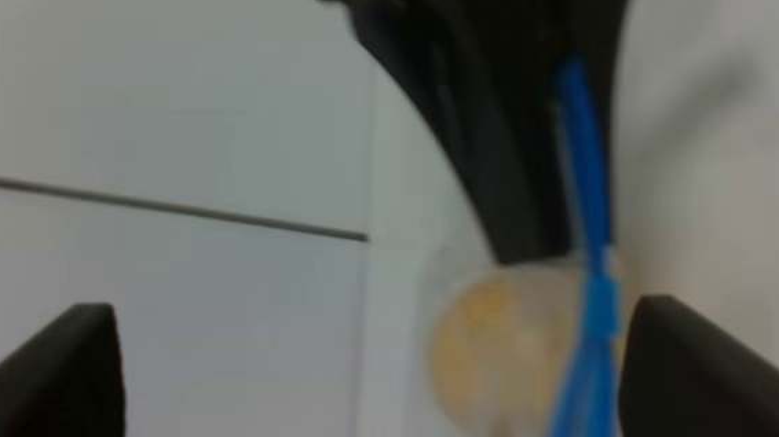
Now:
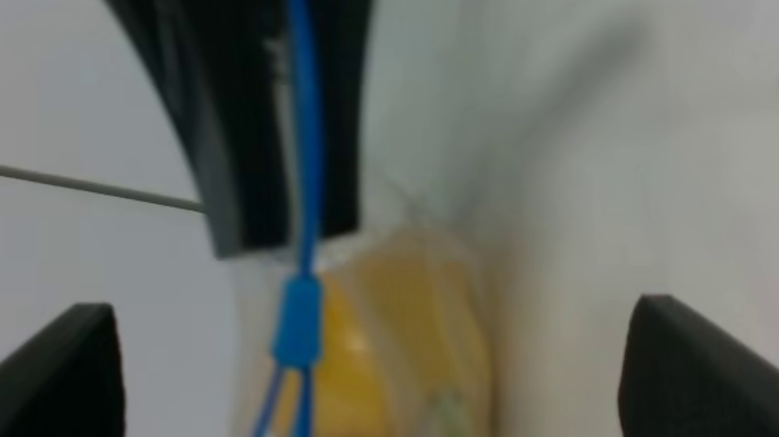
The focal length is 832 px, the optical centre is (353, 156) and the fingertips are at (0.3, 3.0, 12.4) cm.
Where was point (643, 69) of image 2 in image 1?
[751, 102]
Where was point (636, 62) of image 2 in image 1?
[744, 96]
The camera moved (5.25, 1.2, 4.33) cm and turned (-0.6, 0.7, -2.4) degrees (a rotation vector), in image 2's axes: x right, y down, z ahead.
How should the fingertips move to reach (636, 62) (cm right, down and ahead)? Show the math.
Same point in image 1: (744, 96)
Lens distortion: small
Without the rotation = (744, 96) rotated by (0.6, -0.7, 2.4) degrees = (734, 104)
Parallax in x = 734 - 636 = 98 px
Pixels from centre = 734 - 353 = 381 px
Depth = (focal length × move right - pixels from centre × move ahead) / parallax = (832 × 5.25 - 381 × 4.33) / 98 = (4368 - 1649.73) / 98 = 2718.27 / 98 = 27.7 cm
Right of the camera = (x - centre x) × depth / focal length = (636 - 353) × 27.7 / 832 = 9.4 cm
Down from the camera = (y - centre y) × depth / focal length = (62 - 156) × 27.7 / 832 = -3.1 cm
Offset = (right, down, depth) - fingertips = (9.4, -3.1, 27.7) - (0.3, 3.0, 12.4) = (9.1, -6.1, 15.3) cm
Would the fingertips close on that exact spot? no
